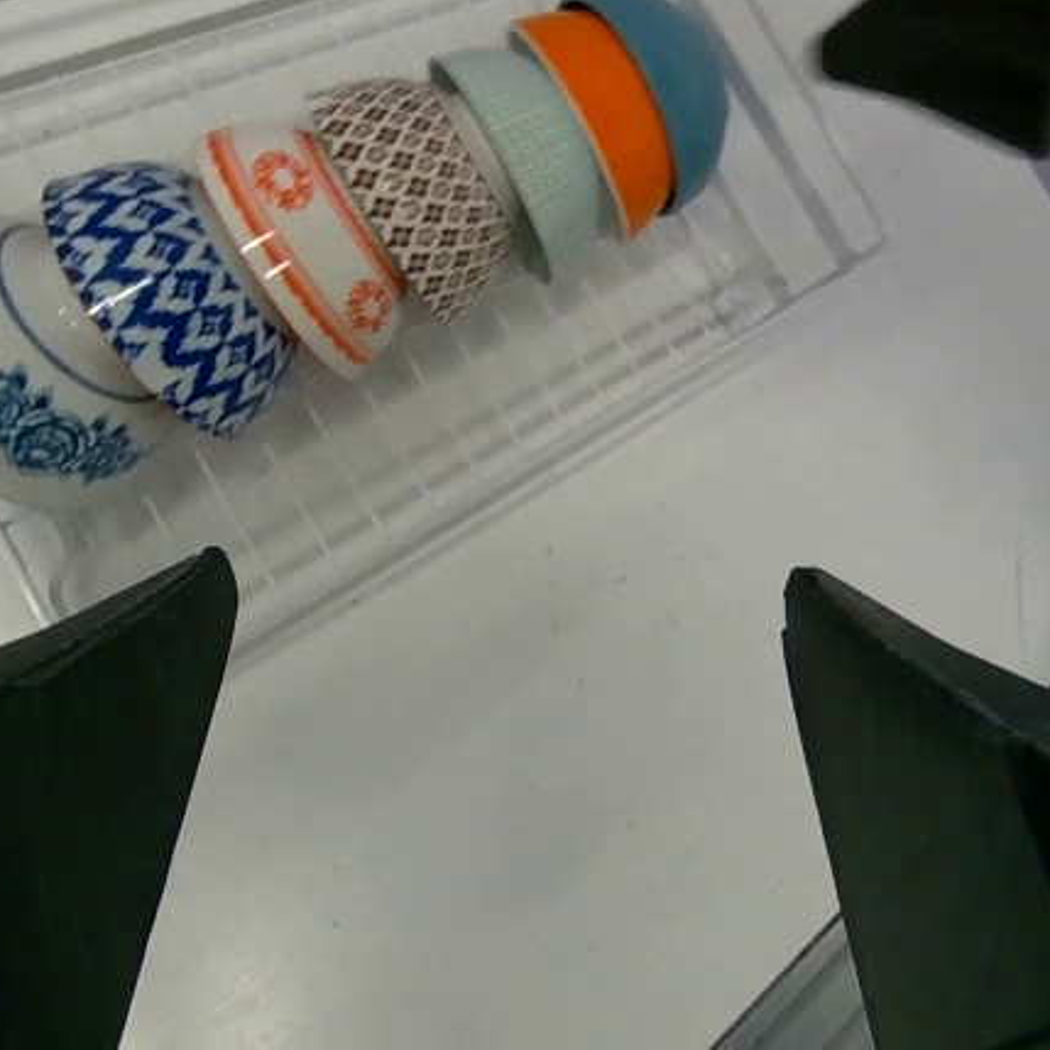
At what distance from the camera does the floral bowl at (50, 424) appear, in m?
approximately 0.319 m
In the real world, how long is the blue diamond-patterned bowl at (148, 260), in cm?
approximately 10.6 cm
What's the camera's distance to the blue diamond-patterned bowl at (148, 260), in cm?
approximately 32.5 cm
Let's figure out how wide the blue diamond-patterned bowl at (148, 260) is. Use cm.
approximately 5.4 cm
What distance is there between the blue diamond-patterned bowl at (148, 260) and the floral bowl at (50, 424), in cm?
approximately 6.4 cm
